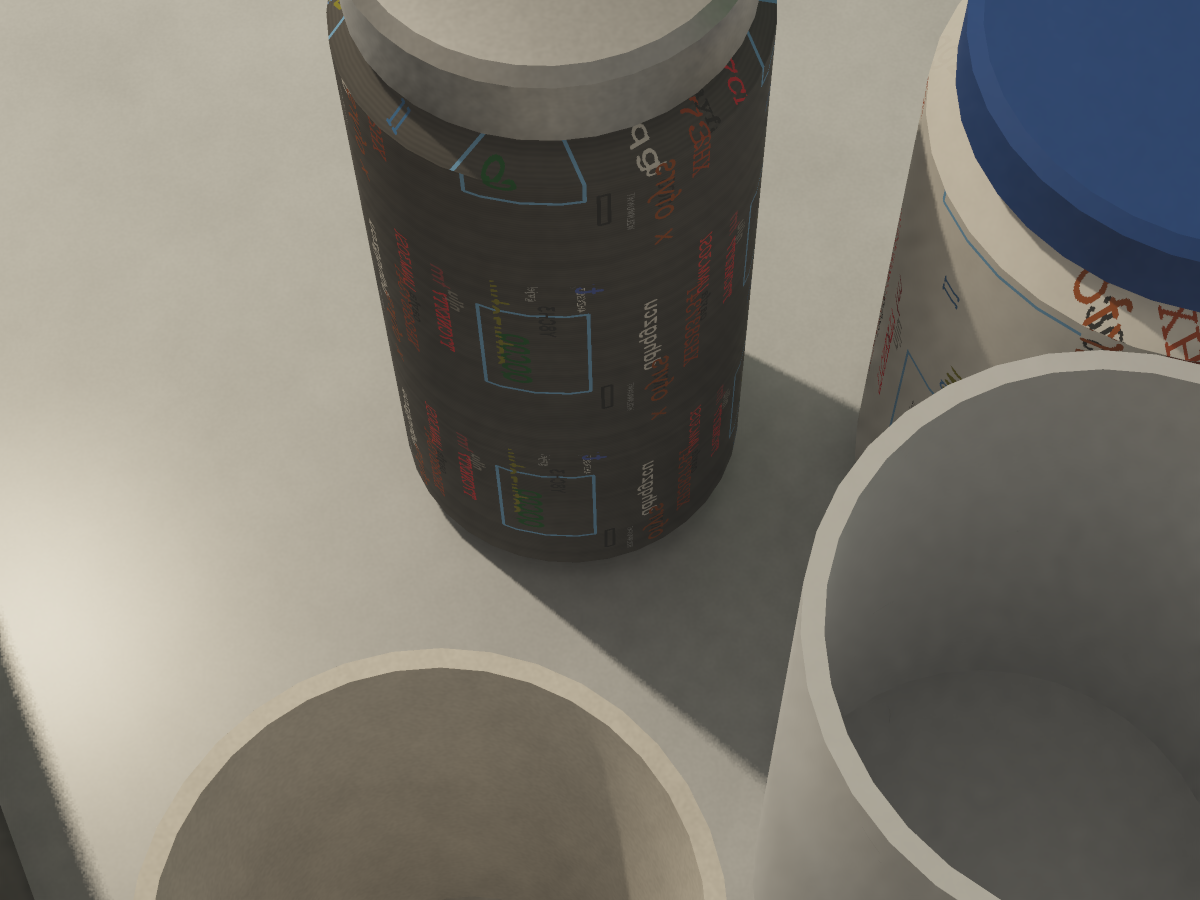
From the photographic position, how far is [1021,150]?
27.1cm

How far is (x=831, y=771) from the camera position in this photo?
0.254 m

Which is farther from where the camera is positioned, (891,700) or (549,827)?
(891,700)

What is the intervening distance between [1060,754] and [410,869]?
4.59 inches

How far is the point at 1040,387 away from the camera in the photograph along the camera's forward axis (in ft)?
0.915

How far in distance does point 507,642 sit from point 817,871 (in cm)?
10.9

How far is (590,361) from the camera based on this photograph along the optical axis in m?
0.316

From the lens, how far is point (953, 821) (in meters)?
0.358

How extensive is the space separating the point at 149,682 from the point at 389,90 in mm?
144

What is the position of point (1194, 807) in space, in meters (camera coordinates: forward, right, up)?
(0.358, 0.104, -0.063)

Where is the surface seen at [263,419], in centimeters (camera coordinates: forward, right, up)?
(40.2, -6.6, 0.6)

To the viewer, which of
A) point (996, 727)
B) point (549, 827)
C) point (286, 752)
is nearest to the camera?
point (286, 752)

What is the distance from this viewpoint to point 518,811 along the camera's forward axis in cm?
32.4

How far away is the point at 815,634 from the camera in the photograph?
25.8cm

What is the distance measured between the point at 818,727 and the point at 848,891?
0.032m

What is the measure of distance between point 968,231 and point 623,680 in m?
0.124

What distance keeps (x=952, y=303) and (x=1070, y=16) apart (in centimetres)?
4.6

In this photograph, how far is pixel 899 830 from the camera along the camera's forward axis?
246mm

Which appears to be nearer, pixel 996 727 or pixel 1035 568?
pixel 1035 568

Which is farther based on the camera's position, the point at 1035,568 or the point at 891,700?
the point at 891,700

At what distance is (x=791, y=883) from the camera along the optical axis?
304 mm

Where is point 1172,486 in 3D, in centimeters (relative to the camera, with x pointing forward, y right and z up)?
(29.9, 8.4, -0.5)

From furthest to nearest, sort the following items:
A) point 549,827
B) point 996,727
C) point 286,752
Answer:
point 996,727, point 549,827, point 286,752
